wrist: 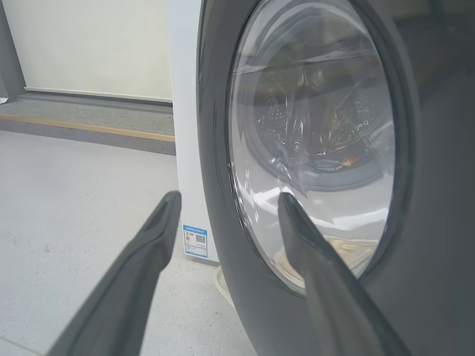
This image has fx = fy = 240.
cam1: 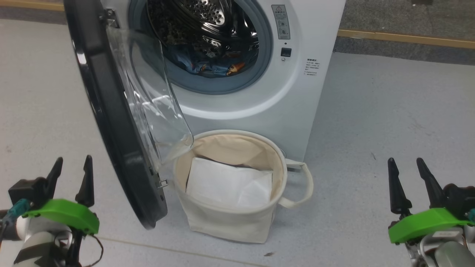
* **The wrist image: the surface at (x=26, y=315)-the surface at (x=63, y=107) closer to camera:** the surface at (x=26, y=315)
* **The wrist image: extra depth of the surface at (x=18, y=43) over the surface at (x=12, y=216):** 1.9 feet
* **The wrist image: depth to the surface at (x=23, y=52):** 4.9 feet
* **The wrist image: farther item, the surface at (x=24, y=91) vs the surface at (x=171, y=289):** the surface at (x=24, y=91)
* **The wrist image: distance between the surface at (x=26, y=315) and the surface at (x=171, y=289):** 1.2 feet
